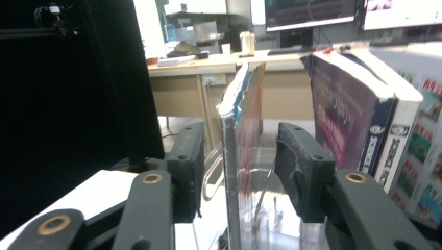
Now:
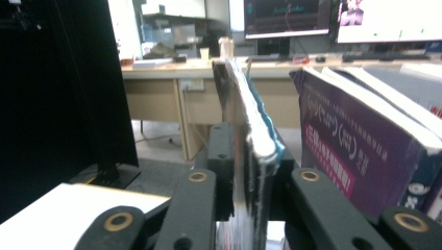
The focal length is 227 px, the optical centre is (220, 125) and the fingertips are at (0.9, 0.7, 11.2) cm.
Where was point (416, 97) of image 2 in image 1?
[413, 72]
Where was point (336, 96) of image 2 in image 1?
[335, 73]
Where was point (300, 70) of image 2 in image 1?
[310, 55]
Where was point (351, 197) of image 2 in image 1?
[344, 153]
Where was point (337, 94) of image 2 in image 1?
[335, 71]
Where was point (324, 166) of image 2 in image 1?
[330, 138]
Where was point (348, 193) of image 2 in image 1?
[343, 152]
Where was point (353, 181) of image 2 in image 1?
[346, 141]
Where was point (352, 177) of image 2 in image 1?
[346, 138]
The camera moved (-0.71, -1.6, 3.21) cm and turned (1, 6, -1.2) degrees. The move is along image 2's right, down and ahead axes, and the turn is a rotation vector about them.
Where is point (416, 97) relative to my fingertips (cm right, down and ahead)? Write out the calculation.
In image 1: (413, 72)
Lens distortion: small
Without the rotation = (413, 72) rotated by (-1, -6, 1.2) degrees = (376, 84)
Disparity in x = 376 - 416 = -40 px
Pixels from centre = 376 - 220 = 156 px
Depth = (focal length * move right - pixels from centre * move ahead) / disparity = (227 * (-0.71) - 156 * 3.21) / (-40) = (-161.17 - 500.76) / (-40) = -661.93 / (-40) = 16.5 cm
Right of the camera = (x - centre x) * depth / focal length = (416 - 220) * 16.5 / 227 = 14.2 cm
Down from the camera = (y - centre y) * depth / focal length = (97 - 125) * 16.5 / 227 = -2.0 cm
From the fingertips = (right, down, depth) - fingertips = (14.2, -2.0, 16.5) - (0.9, 0.7, 11.2) = (13.3, -2.7, 5.3) cm
Between the fingers? no
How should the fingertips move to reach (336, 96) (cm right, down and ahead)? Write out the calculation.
In image 1: (335, 73)
Lens distortion: small
Without the rotation = (335, 73) rotated by (-1, -6, 1.2) degrees = (307, 81)
Disparity in x = 307 - 336 = -29 px
Pixels from centre = 307 - 220 = 87 px
Depth = (focal length * move right - pixels from centre * move ahead) / disparity = (227 * (-0.71) - 87 * 3.21) / (-29) = (-161.17 - 279.27) / (-29) = -440.44 / (-29) = 15.2 cm
Right of the camera = (x - centre x) * depth / focal length = (336 - 220) * 15.2 / 227 = 7.8 cm
Down from the camera = (y - centre y) * depth / focal length = (96 - 125) * 15.2 / 227 = -1.9 cm
From the fingertips = (right, down, depth) - fingertips = (7.8, -1.9, 15.2) - (0.9, 0.7, 11.2) = (6.9, -2.6, 4.0) cm
Between the fingers? no
